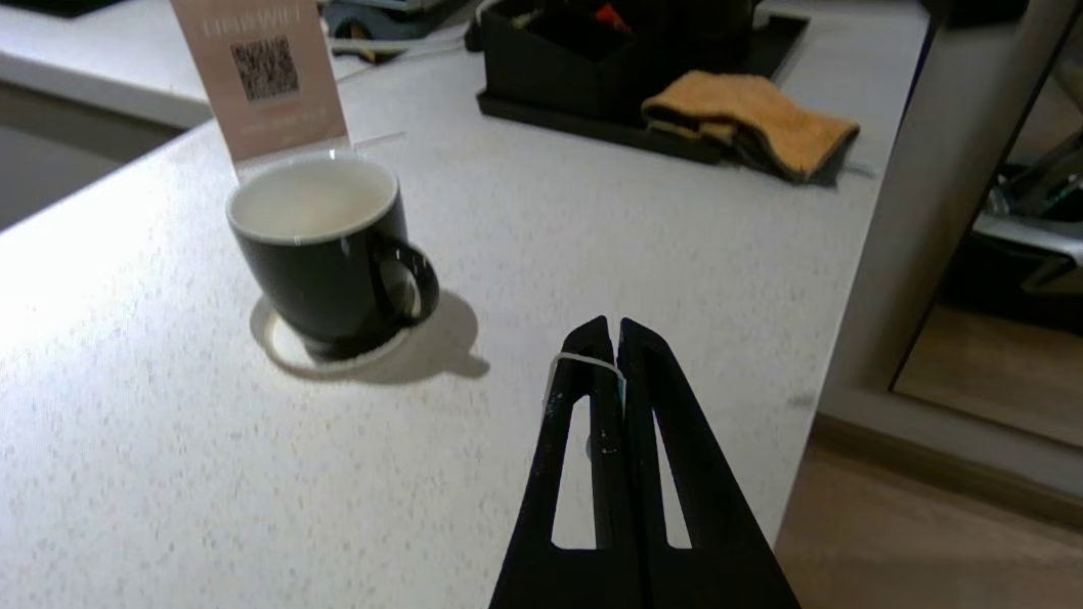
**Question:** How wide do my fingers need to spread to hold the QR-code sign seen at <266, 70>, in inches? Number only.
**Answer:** 1.6

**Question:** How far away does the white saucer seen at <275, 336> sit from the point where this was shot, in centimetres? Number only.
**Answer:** 42.0

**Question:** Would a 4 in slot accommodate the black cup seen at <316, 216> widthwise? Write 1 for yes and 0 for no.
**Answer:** 1

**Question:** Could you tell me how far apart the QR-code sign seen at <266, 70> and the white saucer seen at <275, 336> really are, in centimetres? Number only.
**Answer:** 24.5

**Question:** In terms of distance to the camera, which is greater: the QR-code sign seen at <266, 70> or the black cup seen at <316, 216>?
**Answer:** QR-code sign

